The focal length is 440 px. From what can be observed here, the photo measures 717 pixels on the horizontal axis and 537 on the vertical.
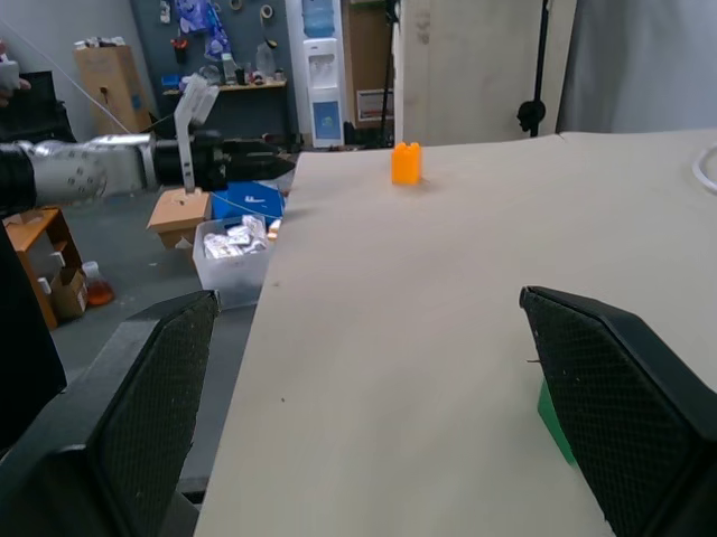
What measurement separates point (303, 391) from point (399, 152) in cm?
35.0

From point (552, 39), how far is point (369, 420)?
1172 mm

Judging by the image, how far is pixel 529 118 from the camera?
1.105 meters

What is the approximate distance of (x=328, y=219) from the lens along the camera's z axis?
436 millimetres

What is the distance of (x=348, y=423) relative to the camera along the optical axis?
212mm

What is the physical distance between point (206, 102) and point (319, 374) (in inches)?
13.03

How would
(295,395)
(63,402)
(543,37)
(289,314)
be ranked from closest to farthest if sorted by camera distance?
(63,402)
(295,395)
(289,314)
(543,37)

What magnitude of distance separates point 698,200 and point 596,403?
1.514ft

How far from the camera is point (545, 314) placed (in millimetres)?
95

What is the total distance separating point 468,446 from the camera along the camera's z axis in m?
0.195

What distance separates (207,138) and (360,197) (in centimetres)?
16.9

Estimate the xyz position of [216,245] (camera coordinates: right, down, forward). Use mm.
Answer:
(-483, -74, 1583)

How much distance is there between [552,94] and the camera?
1.139 metres

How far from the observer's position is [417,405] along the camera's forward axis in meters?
0.218

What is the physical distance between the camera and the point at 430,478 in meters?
0.182

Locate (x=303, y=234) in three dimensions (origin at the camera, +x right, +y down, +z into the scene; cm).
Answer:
(-4.5, -2.9, 40.8)

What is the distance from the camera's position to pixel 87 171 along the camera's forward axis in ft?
1.333

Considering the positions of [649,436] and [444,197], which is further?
[444,197]

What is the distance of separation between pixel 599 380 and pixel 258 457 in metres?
0.166

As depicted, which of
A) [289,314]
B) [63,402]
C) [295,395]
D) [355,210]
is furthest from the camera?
[355,210]

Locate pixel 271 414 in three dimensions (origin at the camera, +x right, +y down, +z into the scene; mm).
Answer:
(-40, 75, 221)

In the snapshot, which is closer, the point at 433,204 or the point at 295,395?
the point at 295,395

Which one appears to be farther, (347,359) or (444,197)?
(444,197)
